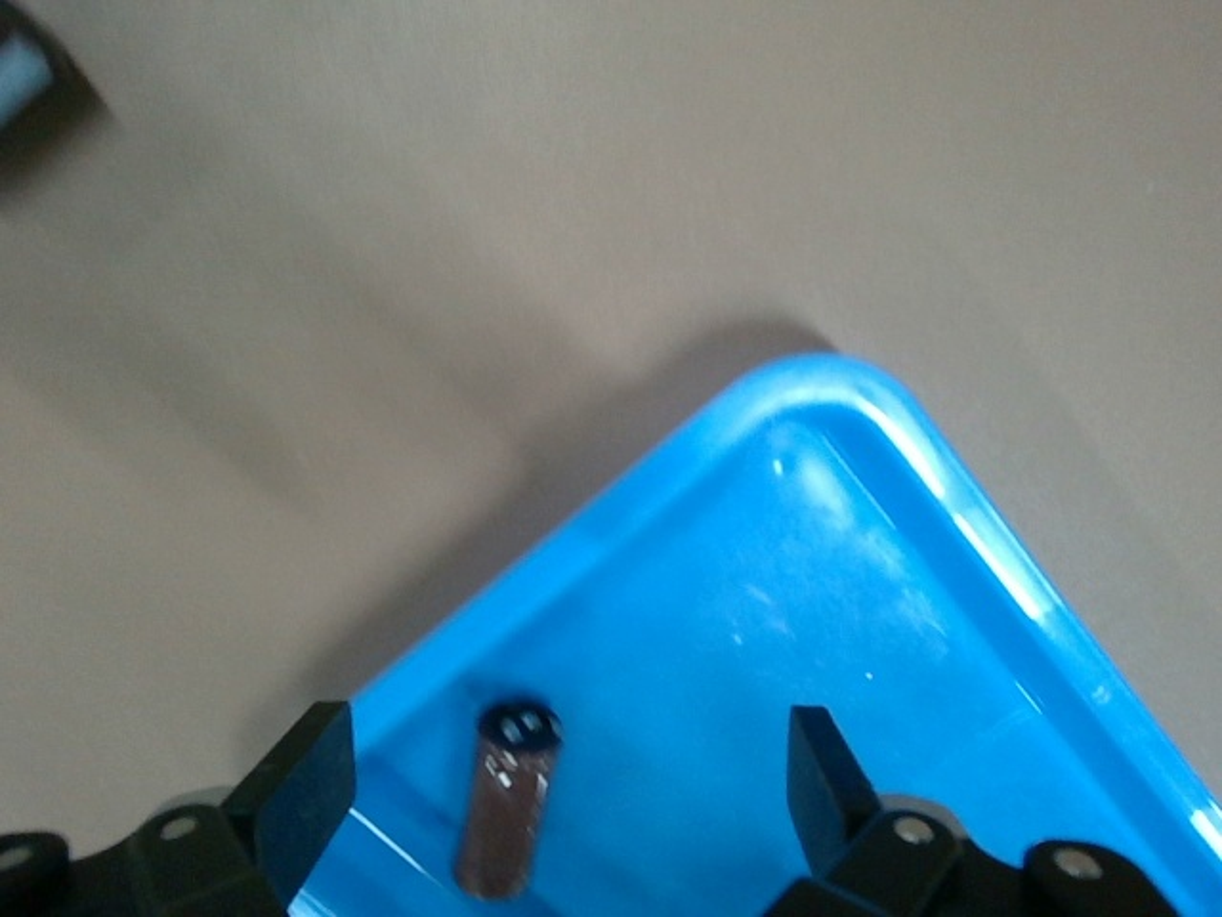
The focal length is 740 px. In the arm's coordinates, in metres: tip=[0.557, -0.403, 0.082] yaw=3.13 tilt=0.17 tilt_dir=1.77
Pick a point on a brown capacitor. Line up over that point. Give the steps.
Brown capacitor: pixel (520, 734)
Spot straight below the gripper: (576, 588)
Offset right in the picture ≈ -0.020 m
Offset up in the picture ≈ -0.042 m
Picture right, in the arm's axes = (cos(yaw), sin(yaw)) = (cos(3.13), sin(3.13)) = (-1.000, 0.012)
Picture up, in the arm's axes = (-sin(yaw), cos(yaw)) = (-0.012, -1.000)
Move = offset right × picture right + offset up × picture up = -0.020 × (-1.000, 0.012) + (-0.042) × (-0.012, -1.000) = (0.021, 0.042) m
Goal = tip + move = (0.557, -0.403) + (0.021, 0.042) = (0.578, -0.361) m
Distance to move = √(0.021² + 0.042²) = 0.047 m
Lined up already (within 0.02 m)? 0.047 ≥ 0.02, so no
